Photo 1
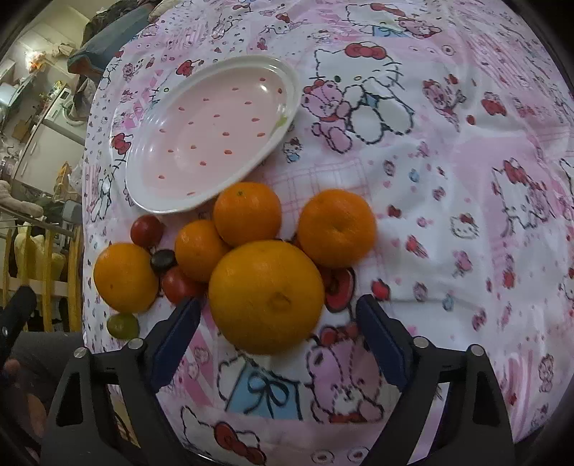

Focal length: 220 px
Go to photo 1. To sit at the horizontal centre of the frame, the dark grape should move right.
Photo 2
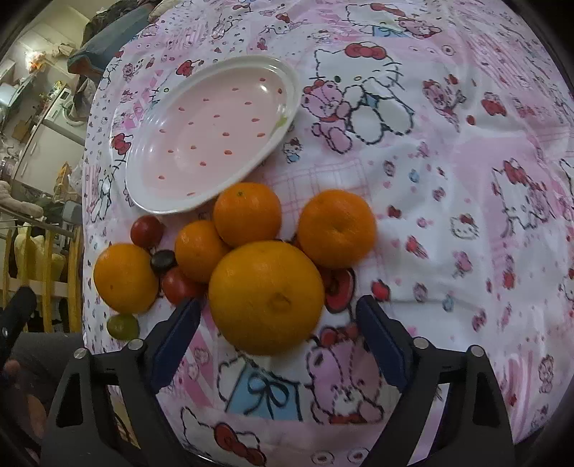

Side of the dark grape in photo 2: left.
